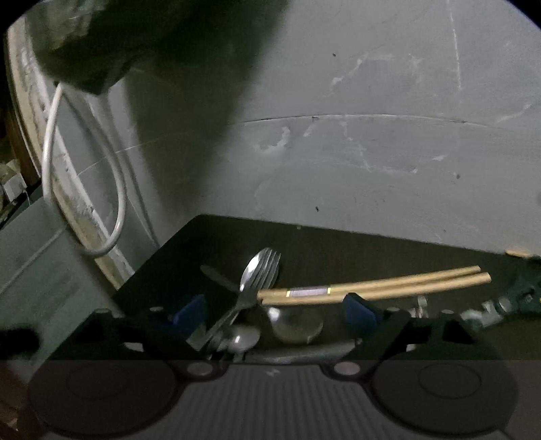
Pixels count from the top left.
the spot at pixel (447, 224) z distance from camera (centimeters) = 23.0
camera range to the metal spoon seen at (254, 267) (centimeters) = 26.0
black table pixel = (338, 244)
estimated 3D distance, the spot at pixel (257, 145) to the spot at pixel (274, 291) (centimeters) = 16.7
